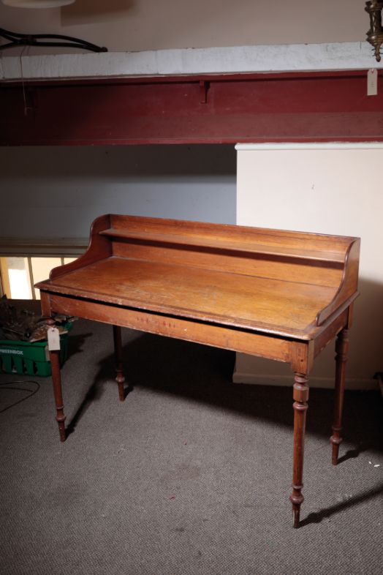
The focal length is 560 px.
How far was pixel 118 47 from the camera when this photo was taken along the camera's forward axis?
3.68 metres

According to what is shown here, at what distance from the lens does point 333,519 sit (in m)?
2.49

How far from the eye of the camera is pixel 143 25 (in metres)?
3.66

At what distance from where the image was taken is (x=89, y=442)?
309cm

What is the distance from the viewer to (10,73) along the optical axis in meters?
3.54

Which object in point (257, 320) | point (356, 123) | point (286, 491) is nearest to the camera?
point (257, 320)

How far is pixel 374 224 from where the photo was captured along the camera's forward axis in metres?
3.26

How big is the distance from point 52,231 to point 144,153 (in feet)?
3.68

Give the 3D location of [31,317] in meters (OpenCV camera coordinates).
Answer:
(-1.19, 0.22, 4.15)

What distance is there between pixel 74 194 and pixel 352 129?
2.67 metres

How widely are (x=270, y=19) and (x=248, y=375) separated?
2.24 meters

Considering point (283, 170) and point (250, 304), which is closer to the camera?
point (250, 304)

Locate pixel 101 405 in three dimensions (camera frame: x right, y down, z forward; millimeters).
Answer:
(-553, 728, 3459)

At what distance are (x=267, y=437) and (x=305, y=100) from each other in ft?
6.31

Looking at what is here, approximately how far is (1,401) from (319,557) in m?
2.15

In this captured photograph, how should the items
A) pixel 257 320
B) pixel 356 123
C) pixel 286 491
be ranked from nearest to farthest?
pixel 257 320 < pixel 286 491 < pixel 356 123

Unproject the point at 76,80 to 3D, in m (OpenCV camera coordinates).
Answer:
(-0.72, -1.29, 3.50)

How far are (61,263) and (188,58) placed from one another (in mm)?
2573

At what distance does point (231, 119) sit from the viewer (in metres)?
3.37

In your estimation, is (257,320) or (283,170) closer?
(257,320)

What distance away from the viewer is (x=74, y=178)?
4.97 metres

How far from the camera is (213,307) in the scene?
93.9 inches

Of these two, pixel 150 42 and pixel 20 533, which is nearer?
pixel 20 533
